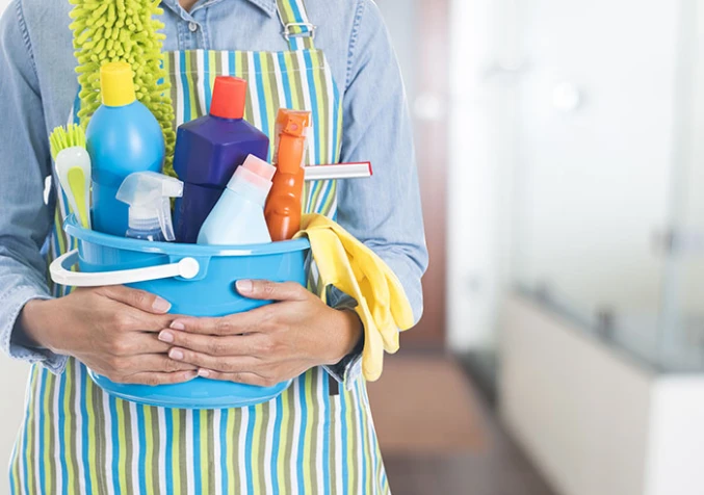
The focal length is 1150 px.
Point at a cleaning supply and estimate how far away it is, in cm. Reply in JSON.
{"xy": [121, 146], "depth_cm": 121.8}
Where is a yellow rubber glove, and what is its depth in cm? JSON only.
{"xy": [362, 287], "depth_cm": 137.6}
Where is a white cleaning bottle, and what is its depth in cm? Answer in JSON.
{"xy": [241, 207], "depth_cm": 121.0}
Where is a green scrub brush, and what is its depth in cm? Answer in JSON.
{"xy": [73, 170], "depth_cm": 122.9}
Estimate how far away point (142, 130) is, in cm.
122.5
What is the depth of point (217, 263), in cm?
123.1
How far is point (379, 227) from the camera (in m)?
1.571
